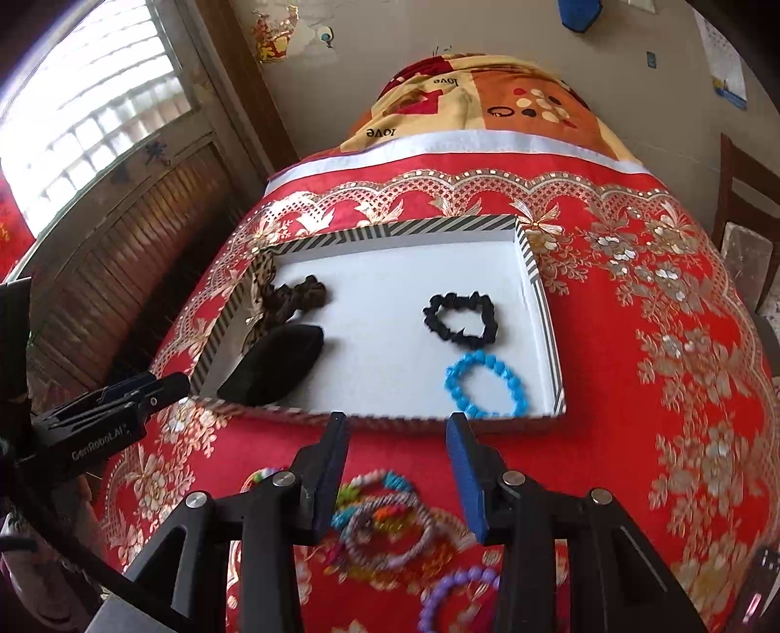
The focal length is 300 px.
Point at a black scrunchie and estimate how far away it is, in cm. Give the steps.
Position in the image: (477, 302)
Opposite edges: (425, 322), (495, 320)
Apparent span = √((495 − 425)² + (322 − 320)²) = 70 px
Actual span ≈ 6.1 cm
Distance from the camera = focal length × actual span ÷ apparent span = 300 × 6.1 ÷ 70 = 26.1 cm
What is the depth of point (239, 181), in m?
0.631
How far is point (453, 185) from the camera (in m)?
0.368
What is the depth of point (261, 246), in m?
0.455
